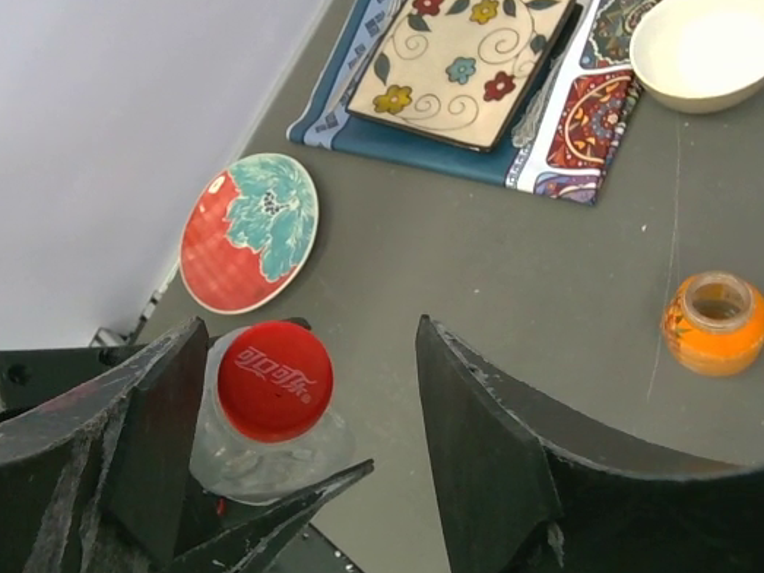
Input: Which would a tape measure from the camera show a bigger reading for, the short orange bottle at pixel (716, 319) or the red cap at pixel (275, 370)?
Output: the short orange bottle
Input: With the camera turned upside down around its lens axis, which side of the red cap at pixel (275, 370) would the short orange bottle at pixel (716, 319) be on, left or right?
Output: left
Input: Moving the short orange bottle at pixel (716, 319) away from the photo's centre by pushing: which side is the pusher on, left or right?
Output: left
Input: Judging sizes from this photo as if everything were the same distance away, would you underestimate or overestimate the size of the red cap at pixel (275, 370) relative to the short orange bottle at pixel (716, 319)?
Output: overestimate
